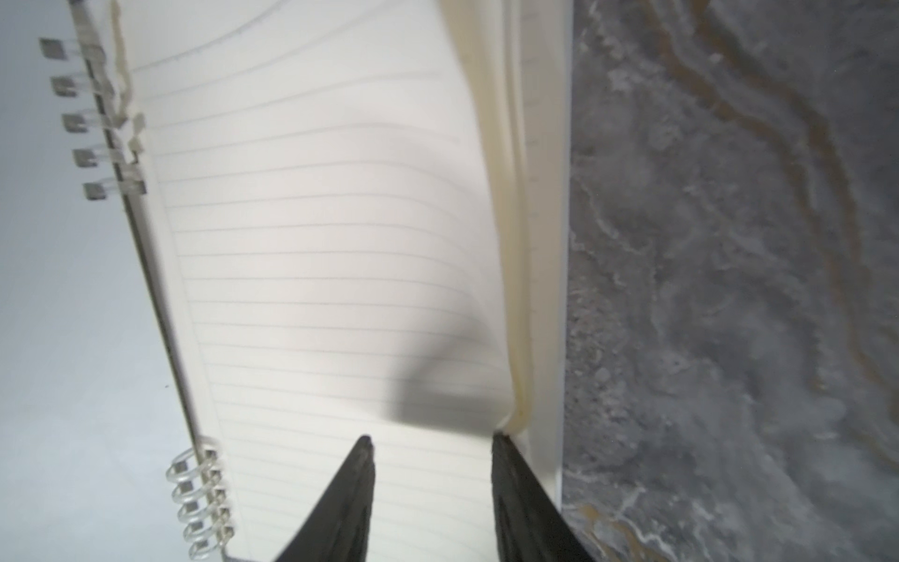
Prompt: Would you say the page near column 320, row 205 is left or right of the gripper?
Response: It's left for the page near column 320, row 205.

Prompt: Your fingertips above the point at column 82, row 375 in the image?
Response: No.

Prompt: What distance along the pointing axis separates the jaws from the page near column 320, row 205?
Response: About 25 millimeters.

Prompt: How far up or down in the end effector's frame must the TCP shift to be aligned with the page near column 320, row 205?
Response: It's 64 millimeters up in the gripper's frame.

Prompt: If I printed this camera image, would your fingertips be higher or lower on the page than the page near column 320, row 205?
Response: The fingertips are lower in the camera image.

